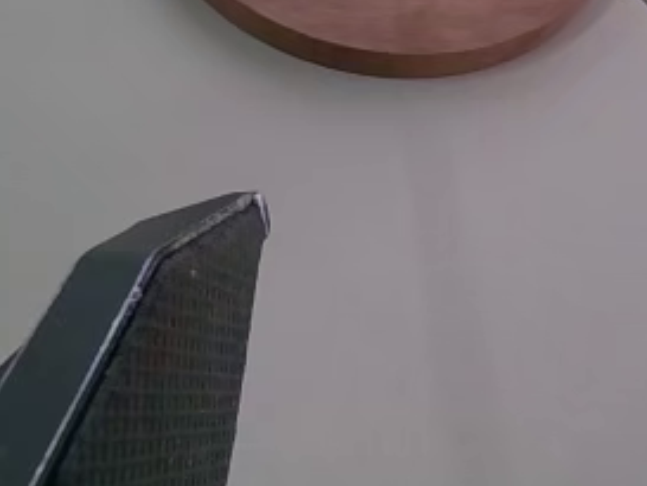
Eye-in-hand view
So how far is the surface at (271, 98) from the surface at (219, 337)? Answer: 159mm.
is the camera less than 500mm away from the surface at (498, 321)
Answer yes or no. Answer: Yes.
How far is the surface at (491, 285) from the surface at (261, 48)? Answer: 86mm.
I'm trying to figure out if the surface at (219, 337) or the surface at (491, 285) is closer to the camera. Which? Answer: The surface at (219, 337).
In this photo, does the surface at (271, 98) lie less than 160mm from the point the shot was taken from? Answer yes or no. Answer: No.
which one is more distant the surface at (261, 48) or the surface at (534, 439) Answer: The surface at (261, 48).
Give the depth of the surface at (240, 39) relative to the camera. Answer: 247mm.
